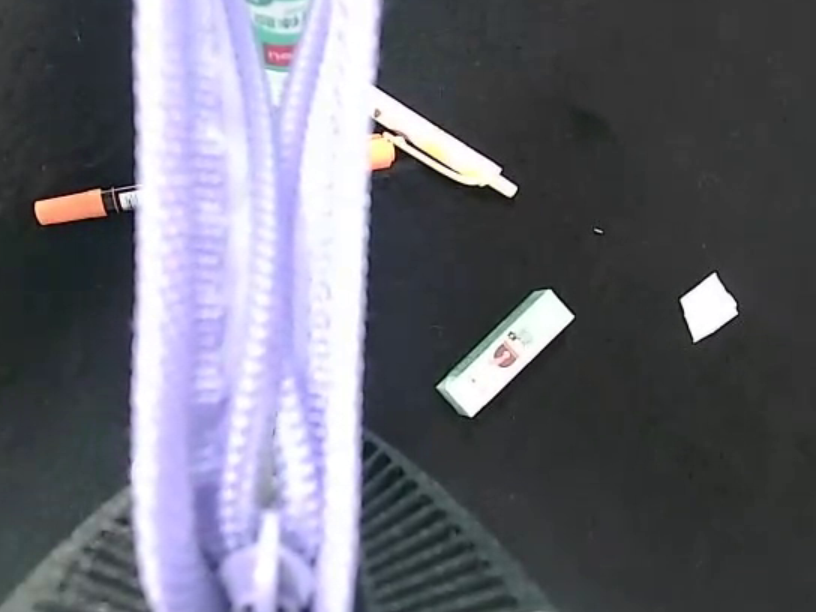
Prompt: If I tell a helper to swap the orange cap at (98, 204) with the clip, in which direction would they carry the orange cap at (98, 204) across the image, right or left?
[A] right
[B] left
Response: [A] right

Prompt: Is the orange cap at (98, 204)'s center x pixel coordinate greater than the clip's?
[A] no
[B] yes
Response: [A] no

